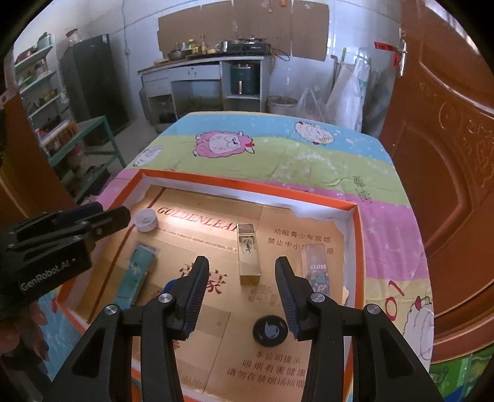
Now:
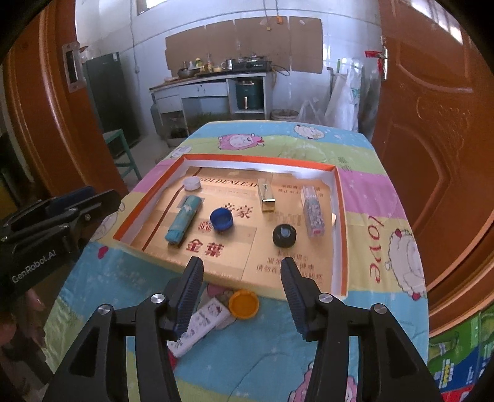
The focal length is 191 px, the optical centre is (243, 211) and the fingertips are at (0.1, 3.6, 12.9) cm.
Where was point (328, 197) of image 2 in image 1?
[341, 255]
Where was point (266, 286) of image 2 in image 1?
out of view
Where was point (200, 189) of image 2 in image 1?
[157, 231]
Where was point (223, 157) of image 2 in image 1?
[192, 178]
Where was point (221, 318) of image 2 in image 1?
out of view
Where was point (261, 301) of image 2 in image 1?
out of view
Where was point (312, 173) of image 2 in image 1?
[321, 211]
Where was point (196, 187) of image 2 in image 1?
[151, 227]
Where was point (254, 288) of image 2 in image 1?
out of view
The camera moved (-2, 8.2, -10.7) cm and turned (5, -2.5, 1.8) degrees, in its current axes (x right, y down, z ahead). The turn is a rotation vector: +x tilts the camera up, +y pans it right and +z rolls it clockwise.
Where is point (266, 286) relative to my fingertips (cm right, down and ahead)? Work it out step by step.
Same point in image 1: out of view, so can't triangulate
Estimated depth ≈ 16.7 cm
Right of the camera ≈ 2.1 cm
Down from the camera ≈ 6.9 cm
From the fingertips = (right, down, depth) - fingertips = (2.1, 6.9, 16.7) - (0.1, 3.6, 12.9) = (2.0, 3.3, 3.8) cm
Between the fingers? no
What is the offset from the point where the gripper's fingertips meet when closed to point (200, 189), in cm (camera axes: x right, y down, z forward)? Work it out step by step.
Same point in image 1: (157, 231)
Lens distortion: small
With the camera's turn undone = (157, 231) rotated by (-5, 2.5, -1.8) degrees = (167, 250)
Disparity in y = 250 - 189 = 61 px
Pixels from centre = 250 - 211 = 39 px
Depth = (focal length × move down - pixels from centre × move ahead) / disparity = (191 × 8.2 - 39 × (-10.7)) / 61 = (1566.2 - (-417.3)) / 61 = 1983.5 / 61 = 32.5 cm
Right of the camera ≈ -7.5 cm
Down from the camera ≈ -3.8 cm
From the fingertips = (right, down, depth) - fingertips = (-7.5, -3.8, 32.5) - (0.1, 3.6, 12.9) = (-7.6, -7.4, 19.6) cm
Between the fingers? no
